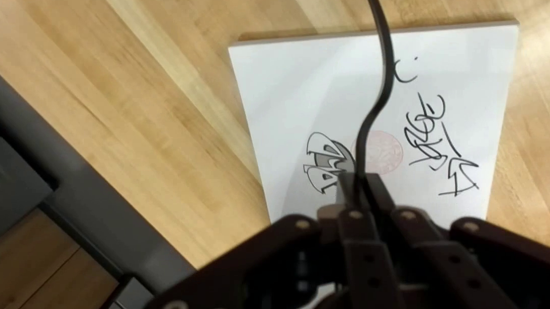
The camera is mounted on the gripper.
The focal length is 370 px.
> Quick check: how far is pixel (x=214, y=85) from pixel (x=3, y=248)? (Unit: centimeters)
approx. 221.6cm
> Quick check: how far is pixel (x=398, y=116) from pixel (x=503, y=221)? (Unit: centimeters)
approx. 13.6cm
> Quick check: how far is pixel (x=354, y=102) from pixel (x=137, y=225)? (Unit: centimeters)
approx. 216.0cm
> please estimate depth for pixel (x=503, y=221)
(Unit: centimeters)
approx. 30.0cm
> Estimate the distance between the camera and pixel (x=354, y=102). (Unit: centimeters)
approx. 27.1cm
> Work out how far pixel (x=236, y=100) is from the camera's viewpoint. (Unit: centimeters)
approx. 32.1cm
> Which is closer to the camera if you compare pixel (x=3, y=248) and pixel (x=398, y=116)?
pixel (x=398, y=116)
> How far is pixel (x=214, y=85) from where the picture was taken? (Unit: centimeters)
approx. 31.9cm
